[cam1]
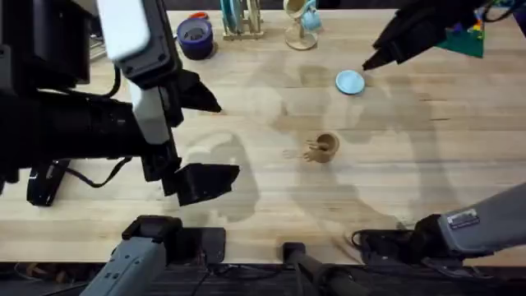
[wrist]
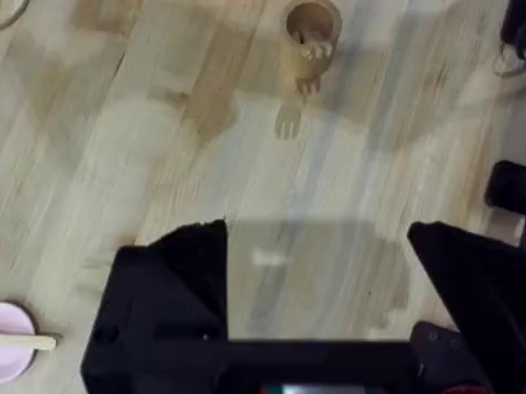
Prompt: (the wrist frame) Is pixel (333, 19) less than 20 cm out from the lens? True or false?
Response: false

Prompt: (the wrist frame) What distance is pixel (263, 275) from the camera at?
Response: 40.2 cm

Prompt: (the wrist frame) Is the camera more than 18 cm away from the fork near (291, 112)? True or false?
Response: true

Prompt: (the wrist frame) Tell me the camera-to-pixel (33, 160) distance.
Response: 42.3 cm

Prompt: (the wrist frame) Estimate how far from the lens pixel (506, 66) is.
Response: 43.5 cm

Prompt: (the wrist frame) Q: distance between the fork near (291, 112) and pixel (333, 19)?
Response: 9.7 cm

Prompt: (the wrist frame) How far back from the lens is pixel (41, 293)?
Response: 40.1 cm

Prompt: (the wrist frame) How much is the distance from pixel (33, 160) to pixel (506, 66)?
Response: 51.2 cm

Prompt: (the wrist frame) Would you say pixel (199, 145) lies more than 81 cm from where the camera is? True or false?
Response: false

